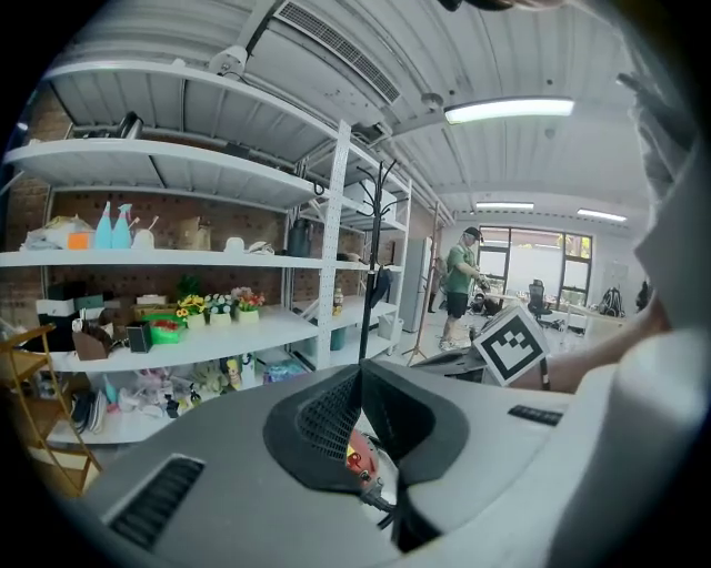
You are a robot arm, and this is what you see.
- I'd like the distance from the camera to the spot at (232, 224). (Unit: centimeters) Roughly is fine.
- 107 centimeters
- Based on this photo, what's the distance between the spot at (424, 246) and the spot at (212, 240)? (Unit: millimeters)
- 2487 millimeters
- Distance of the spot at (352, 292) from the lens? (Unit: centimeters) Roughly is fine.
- 220 centimeters
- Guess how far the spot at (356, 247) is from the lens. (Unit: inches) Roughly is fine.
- 83 inches
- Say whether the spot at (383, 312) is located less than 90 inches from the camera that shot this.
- yes
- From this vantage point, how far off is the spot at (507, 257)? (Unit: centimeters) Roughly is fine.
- 394 centimeters
